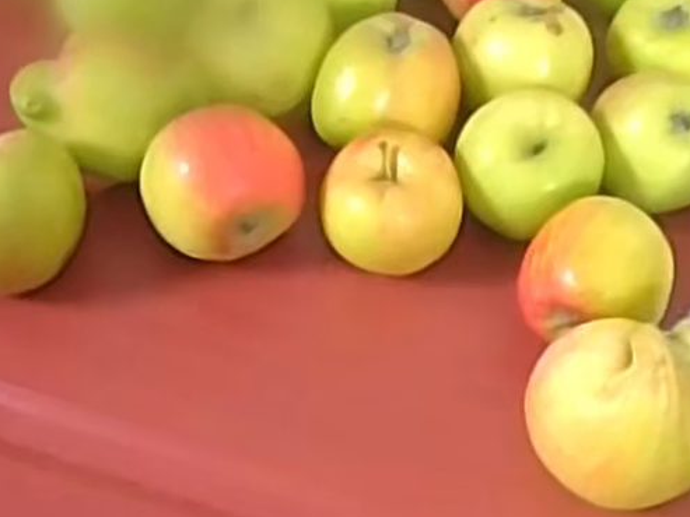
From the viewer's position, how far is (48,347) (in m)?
0.431

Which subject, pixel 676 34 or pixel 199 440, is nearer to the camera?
pixel 199 440

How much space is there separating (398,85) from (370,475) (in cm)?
16.0

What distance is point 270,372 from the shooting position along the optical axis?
438 mm

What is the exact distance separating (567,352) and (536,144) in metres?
0.102

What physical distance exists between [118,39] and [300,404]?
17.1cm

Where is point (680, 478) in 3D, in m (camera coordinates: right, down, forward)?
(0.110, 0.072, 0.353)

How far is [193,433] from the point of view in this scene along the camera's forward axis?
0.421 meters

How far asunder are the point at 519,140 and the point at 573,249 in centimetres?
5.8

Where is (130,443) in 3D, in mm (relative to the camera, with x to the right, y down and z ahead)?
(-80, 69, 415)

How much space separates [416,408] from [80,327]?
137mm

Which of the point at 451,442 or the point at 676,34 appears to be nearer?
the point at 451,442

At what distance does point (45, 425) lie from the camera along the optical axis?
1.354 feet

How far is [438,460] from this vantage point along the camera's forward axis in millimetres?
419

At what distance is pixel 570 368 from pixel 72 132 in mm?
218

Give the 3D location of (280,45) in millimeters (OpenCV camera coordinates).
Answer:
(-27, -92, 468)

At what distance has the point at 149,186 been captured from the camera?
16.84 inches

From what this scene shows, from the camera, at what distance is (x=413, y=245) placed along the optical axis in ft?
1.403

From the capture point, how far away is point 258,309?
45.0cm

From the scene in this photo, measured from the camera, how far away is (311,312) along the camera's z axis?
45.2 cm
